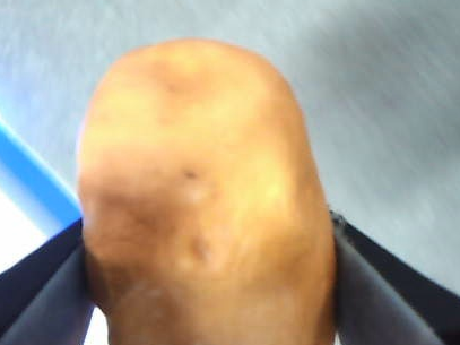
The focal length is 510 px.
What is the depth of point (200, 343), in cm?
8.9
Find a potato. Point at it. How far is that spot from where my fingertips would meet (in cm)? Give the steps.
Where the fingertips would meet: at (219, 223), depth ≈ 13.4 cm
Potato: at (207, 225), depth ≈ 8.9 cm
Forward = object depth − fingertip depth = 8.9 − 13.4 = -4.5 cm
Right of the fingertips ≈ -0.2 cm
Down from the fingertips ≈ -0.8 cm
Straight-line distance = √(forward² + right² + down²) = √((-4.5)² + (-0.2)² + (-0.8)²) = 4.6 cm
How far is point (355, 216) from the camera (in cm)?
24.9
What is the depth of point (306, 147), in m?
0.11
